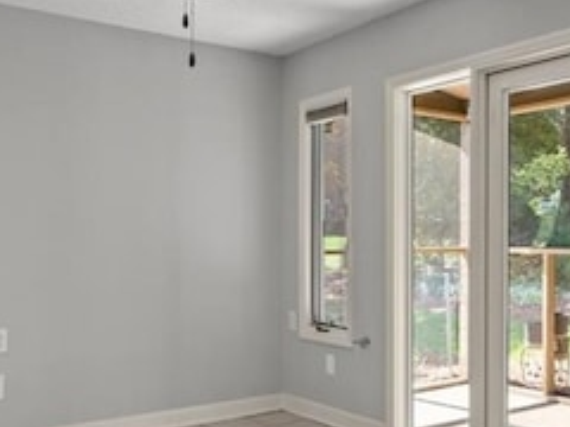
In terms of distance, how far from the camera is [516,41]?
11.8 feet

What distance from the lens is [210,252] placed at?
5380mm

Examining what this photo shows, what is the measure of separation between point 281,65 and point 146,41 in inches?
40.3

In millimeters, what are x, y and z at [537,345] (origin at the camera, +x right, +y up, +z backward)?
(1332, -696, -3628)

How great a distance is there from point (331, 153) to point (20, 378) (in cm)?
242

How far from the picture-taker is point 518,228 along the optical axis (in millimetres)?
3617

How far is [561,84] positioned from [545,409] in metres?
1.66

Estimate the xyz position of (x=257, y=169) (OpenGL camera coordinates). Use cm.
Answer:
(-17, 32, -560)

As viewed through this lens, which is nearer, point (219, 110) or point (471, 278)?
point (471, 278)

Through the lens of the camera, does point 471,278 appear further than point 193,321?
No

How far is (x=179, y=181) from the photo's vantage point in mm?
5293

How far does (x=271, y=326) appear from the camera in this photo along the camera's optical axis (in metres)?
5.58

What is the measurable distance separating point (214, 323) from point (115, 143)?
4.61ft

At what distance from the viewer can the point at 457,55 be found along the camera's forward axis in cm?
399

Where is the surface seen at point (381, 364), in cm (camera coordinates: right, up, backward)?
(62, -96, -452)

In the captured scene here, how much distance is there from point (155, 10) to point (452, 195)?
2.15 meters

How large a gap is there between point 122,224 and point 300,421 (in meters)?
1.81

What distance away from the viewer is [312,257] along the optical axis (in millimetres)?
5360

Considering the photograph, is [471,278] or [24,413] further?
[24,413]

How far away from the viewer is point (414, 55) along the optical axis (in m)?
4.33

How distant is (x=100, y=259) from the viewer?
16.4 feet
